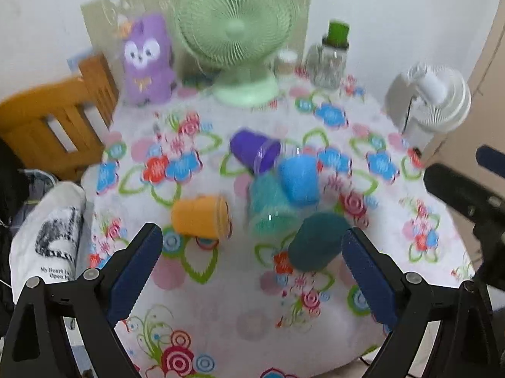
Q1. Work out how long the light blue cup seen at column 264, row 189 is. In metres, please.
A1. About 0.098 metres, I think.

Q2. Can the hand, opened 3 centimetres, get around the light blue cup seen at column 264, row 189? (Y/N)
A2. N

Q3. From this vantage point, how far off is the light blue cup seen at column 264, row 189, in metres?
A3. That's 0.349 metres.

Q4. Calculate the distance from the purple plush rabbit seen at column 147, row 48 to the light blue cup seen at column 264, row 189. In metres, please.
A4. Somewhere around 0.418 metres.

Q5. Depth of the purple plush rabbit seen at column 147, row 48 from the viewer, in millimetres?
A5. About 465 millimetres.

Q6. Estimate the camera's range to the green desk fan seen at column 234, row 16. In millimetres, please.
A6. Depth: 336 millimetres.

